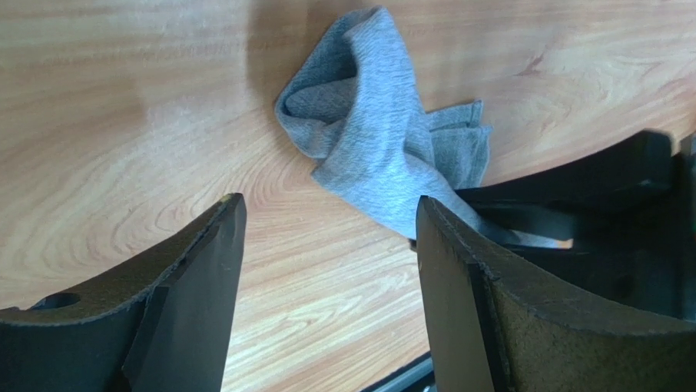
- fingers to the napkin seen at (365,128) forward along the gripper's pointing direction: 4 cm
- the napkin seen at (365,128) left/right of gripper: right
